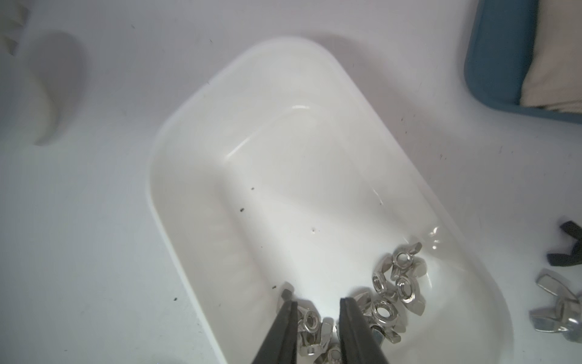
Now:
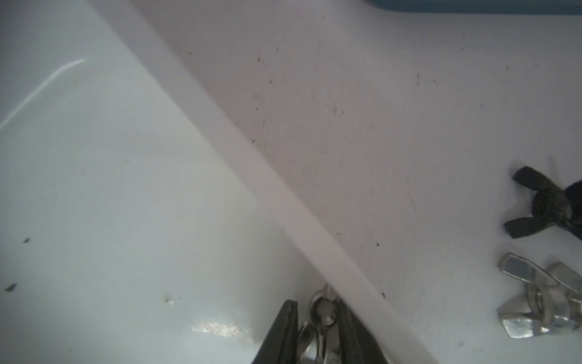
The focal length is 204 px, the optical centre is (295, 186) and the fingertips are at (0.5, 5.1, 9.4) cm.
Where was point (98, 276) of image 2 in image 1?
[283, 208]
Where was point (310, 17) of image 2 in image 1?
[438, 101]
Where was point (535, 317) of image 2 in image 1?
[557, 320]
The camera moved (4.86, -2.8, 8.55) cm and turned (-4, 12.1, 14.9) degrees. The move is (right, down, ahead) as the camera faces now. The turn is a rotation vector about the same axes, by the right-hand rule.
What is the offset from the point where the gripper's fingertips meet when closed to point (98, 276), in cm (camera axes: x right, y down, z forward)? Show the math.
In image 1: (283, 208)
Lens distortion: small
Corrected for the turn = (283, 208) rotated by (4, -12.1, -14.9) degrees = (244, 202)
Shift in x = 244 - 98 = 146 px
Pixels from centre = 244 - 295 = -51 px
Depth = (focal length · move right - pixels from centre · move ahead) / shift = (204 · 4.86 - (-51) · 8.55) / 146 = (991.44 - (-436.05)) / 146 = 1427.49 / 146 = 9.8 cm
Right of the camera ≈ -9.5 cm
Down from the camera ≈ 4.0 cm
From the fingertips = (right, down, depth) - fingertips = (-9.5, 4.0, 9.8) - (0.5, 5.1, 9.4) = (-10.0, -1.1, 0.4) cm
Between the fingers? no
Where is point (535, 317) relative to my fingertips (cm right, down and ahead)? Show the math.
In image 1: (557, 320)
Lens distortion: small
Corrected for the turn = (557, 320) rotated by (4, -12.1, -14.9) degrees = (478, 226)
Shift in y = 226 - 317 = -91 px
Pixels from centre = 226 - 186 = 40 px
Depth = (focal length · move down - pixels from centre · move ahead) / shift = (204 · (-2.8) - 40 · 8.55) / (-91) = (-571.2 - 342) / (-91) = -913.2 / (-91) = 10.0 cm
Right of the camera ≈ 11.8 cm
Down from the camera ≈ 6.0 cm
From the fingertips = (right, down, depth) - fingertips = (11.8, 6.0, 10.0) - (0.5, 5.1, 9.4) = (11.3, 0.9, 0.6) cm
Between the fingers? no
